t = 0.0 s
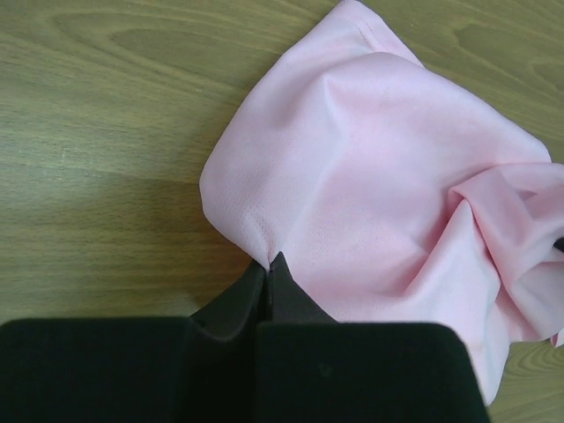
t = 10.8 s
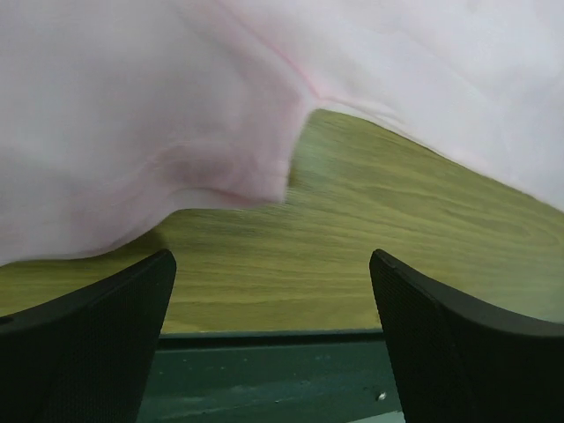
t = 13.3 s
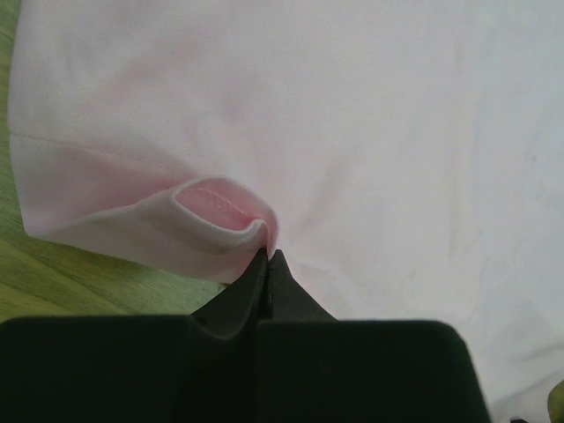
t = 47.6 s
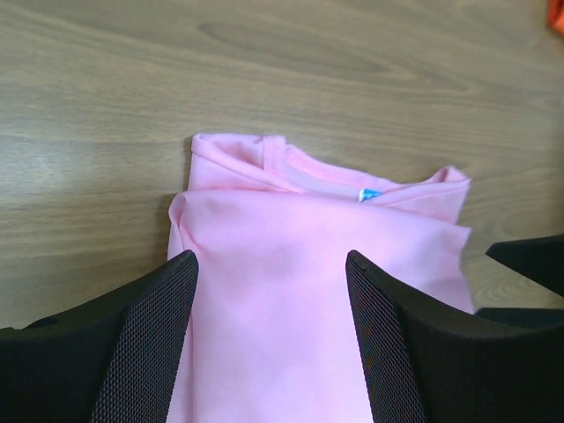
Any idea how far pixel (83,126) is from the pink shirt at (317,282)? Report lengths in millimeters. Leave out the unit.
158

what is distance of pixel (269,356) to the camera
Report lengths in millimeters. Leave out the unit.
202

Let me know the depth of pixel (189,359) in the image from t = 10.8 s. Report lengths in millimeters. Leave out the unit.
205

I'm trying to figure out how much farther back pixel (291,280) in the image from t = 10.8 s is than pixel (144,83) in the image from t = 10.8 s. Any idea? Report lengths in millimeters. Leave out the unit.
88

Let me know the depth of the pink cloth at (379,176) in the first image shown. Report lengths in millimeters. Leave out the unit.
221

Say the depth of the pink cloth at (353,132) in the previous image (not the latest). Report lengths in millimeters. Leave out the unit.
195

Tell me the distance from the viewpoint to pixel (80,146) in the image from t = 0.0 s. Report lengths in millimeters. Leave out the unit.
159

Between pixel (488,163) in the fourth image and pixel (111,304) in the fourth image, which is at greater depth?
pixel (488,163) in the fourth image

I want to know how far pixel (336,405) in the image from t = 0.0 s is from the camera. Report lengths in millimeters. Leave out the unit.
29

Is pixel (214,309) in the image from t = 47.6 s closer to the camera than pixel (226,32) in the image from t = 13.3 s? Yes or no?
No.

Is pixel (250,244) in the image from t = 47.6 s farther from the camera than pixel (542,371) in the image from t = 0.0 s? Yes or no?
No.

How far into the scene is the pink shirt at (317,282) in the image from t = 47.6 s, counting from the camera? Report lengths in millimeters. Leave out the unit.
220

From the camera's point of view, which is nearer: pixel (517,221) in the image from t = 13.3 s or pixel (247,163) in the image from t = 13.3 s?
pixel (247,163) in the image from t = 13.3 s

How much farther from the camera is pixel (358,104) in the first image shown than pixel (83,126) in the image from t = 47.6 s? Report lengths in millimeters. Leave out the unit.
29

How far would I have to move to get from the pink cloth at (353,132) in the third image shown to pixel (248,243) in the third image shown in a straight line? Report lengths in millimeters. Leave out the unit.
92

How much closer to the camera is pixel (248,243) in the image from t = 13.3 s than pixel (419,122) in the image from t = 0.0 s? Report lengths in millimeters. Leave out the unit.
75

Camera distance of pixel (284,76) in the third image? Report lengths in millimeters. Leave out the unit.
170

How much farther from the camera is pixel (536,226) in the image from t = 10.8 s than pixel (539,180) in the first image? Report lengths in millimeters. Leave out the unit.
44

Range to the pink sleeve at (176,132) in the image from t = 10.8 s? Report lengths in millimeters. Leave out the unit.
129

